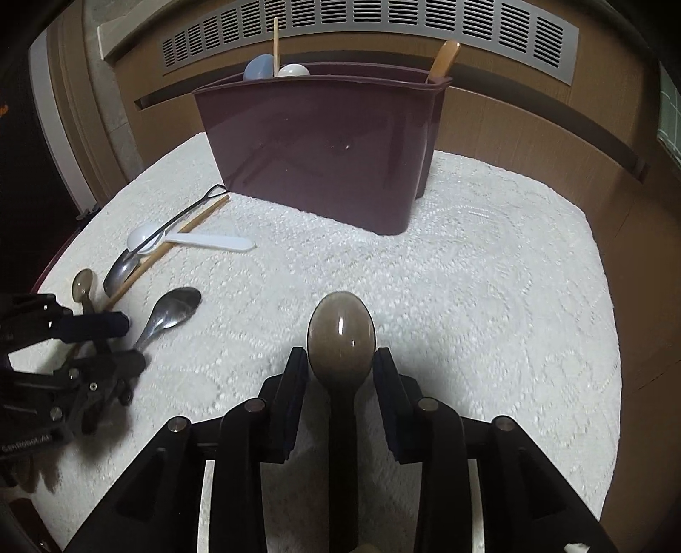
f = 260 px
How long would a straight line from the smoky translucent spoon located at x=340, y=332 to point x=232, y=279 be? ~8.6 cm
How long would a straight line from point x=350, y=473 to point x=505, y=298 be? ~13.3 cm
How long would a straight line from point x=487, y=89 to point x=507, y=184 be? ~10.7 cm
